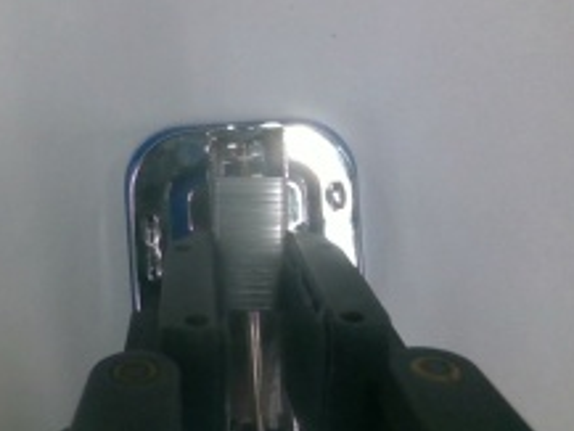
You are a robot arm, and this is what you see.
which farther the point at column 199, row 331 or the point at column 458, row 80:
The point at column 458, row 80.
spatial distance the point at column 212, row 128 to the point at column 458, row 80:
6.6 cm.
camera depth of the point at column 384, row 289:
15.3 cm.
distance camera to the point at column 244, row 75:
15.1 cm.
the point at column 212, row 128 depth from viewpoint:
13.5 cm.
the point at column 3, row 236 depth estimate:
14.2 cm.
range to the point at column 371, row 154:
15.4 cm.
